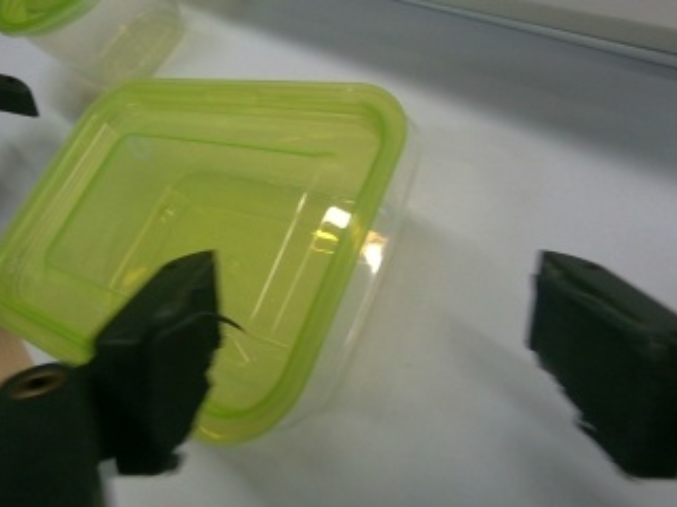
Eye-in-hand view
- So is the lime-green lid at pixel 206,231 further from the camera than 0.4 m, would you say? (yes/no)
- no
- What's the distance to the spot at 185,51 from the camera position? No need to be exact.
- 0.29 m
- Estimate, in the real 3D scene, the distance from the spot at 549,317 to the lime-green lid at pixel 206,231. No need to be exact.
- 0.16 m
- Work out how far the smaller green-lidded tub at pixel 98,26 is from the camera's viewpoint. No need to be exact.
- 0.25 m
